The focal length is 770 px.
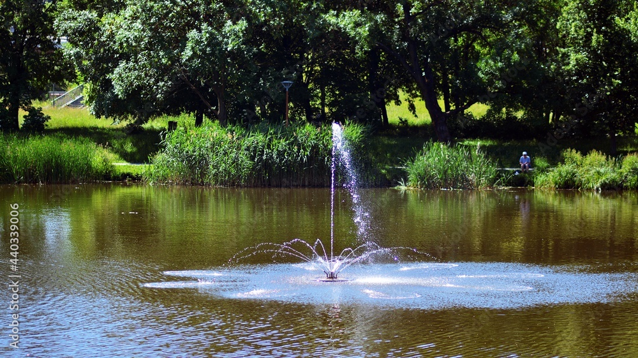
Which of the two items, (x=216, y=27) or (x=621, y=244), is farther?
(x=216, y=27)

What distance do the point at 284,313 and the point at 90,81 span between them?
101 ft

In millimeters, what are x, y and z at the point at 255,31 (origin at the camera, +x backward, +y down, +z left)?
(-34531, -6640, 2860)

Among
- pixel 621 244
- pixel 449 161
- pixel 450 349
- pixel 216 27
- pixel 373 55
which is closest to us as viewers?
pixel 450 349

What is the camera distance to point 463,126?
3897cm

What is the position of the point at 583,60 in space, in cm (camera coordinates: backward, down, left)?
(-3262, -505, -1126)

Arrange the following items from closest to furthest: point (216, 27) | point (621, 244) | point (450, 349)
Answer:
point (450, 349), point (621, 244), point (216, 27)

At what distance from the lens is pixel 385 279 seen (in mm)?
11062

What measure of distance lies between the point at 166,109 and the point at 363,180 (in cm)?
1355

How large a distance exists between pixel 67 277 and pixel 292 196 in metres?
12.8

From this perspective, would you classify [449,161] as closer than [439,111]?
Yes

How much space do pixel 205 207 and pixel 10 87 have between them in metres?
22.9

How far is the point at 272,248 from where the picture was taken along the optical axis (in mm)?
13414

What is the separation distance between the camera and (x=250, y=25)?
3222cm

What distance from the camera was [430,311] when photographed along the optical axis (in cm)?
912

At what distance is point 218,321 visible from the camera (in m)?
8.61

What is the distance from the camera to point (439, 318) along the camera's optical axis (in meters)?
8.79

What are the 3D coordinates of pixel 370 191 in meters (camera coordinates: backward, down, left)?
(-25.69, 0.41, -1.74)

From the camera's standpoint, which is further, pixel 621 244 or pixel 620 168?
pixel 620 168

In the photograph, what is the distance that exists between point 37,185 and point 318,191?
9598 millimetres

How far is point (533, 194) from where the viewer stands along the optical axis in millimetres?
24812

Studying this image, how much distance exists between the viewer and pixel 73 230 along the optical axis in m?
15.4

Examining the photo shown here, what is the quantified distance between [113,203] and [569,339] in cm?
1500
